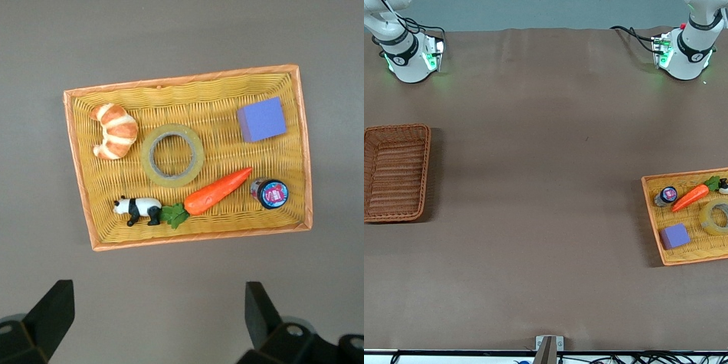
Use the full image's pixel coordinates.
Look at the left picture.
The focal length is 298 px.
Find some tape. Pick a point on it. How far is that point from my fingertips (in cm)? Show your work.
Where the fingertips would meet: pixel (159, 299), depth ≈ 16.4 cm
Tape: pixel (147, 158), depth ≈ 51.7 cm
Ahead = object depth - fingertip depth = 51.7 - 16.4 = 35.3 cm
Right of the fingertips ≈ -4.3 cm
Down from the fingertips ≈ -11.3 cm
Total distance = √(ahead² + right² + down²) = √(35.3² + (-4.3)² + (-11.3)²) = 37.3 cm
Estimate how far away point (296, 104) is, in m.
0.494
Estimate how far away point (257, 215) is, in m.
0.563
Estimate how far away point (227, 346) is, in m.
0.622
